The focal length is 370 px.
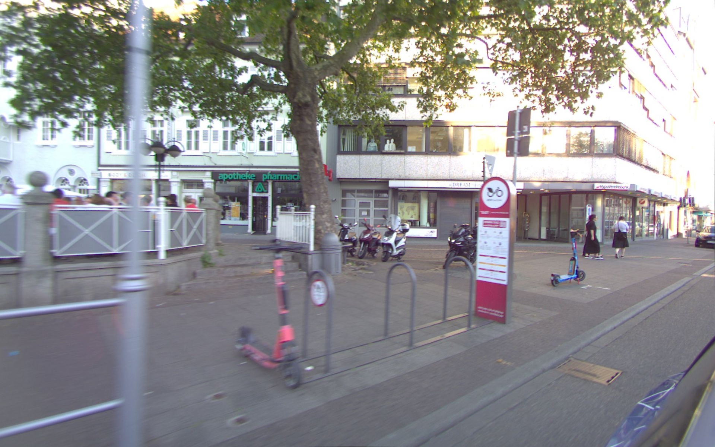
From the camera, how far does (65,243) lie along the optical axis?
533 cm

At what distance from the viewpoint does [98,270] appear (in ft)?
18.0

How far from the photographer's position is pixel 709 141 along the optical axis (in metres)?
47.2

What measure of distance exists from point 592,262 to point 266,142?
2169cm

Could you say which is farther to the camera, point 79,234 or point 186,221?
point 186,221

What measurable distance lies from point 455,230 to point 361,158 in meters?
12.6

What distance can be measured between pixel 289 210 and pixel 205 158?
16571 mm

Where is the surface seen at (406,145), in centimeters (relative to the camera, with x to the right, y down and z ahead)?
(388, -517, 2693)

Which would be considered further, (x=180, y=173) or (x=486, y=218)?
(x=180, y=173)

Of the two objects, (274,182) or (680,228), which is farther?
(680,228)

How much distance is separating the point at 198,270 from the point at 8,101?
531 centimetres

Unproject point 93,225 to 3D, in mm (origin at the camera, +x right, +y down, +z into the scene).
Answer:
(-3894, 88, 5560)

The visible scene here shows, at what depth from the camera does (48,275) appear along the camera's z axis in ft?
16.7

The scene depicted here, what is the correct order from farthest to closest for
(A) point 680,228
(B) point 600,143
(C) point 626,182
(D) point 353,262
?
(A) point 680,228 > (B) point 600,143 > (C) point 626,182 > (D) point 353,262

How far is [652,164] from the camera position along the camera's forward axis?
25887 mm

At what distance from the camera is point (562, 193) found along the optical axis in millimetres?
25889

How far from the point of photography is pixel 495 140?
2656 cm

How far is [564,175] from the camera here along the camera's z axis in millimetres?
21059

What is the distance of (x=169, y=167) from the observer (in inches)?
919

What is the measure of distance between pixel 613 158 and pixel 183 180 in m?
25.9

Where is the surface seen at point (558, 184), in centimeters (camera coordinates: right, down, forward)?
(1143, -186, 2050)

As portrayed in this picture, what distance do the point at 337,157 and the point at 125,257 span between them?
53.0ft

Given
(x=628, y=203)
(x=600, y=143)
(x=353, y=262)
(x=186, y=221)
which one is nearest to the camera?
(x=186, y=221)
